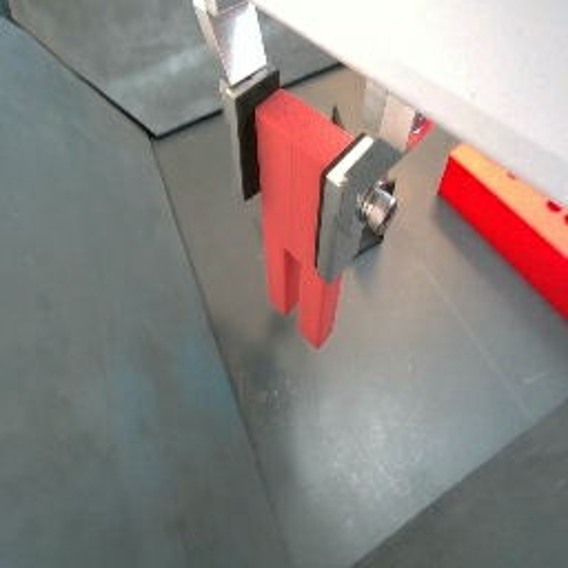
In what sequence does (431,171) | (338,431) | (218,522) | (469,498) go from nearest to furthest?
(218,522) → (469,498) → (338,431) → (431,171)

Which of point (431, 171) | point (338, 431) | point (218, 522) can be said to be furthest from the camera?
point (431, 171)

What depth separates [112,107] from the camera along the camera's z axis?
51.4 centimetres

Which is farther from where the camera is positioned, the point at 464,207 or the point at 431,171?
the point at 431,171

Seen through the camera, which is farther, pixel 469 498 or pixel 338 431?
pixel 338 431

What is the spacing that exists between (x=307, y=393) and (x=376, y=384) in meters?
0.07

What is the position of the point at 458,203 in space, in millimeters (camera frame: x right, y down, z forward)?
(230, -77, 438)

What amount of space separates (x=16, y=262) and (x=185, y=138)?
1.041ft

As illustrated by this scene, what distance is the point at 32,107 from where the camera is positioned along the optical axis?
39.5 cm

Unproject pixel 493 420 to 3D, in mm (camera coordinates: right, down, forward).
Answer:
(206, 98, 327)

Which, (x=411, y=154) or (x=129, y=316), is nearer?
(x=129, y=316)

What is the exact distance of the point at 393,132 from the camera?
0.09 meters

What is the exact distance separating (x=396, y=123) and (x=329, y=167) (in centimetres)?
2.5

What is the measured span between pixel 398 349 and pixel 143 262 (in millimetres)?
279

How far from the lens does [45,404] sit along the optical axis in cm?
22.8

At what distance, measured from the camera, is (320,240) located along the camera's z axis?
126 millimetres

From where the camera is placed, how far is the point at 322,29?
0.267 feet

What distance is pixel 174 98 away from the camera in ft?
1.78

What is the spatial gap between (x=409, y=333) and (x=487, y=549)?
16.4cm

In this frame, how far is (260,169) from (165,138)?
452 millimetres

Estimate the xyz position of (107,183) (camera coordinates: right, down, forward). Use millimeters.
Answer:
(-200, -89, 405)

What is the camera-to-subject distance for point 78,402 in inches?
9.53

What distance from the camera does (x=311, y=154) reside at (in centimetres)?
12.0
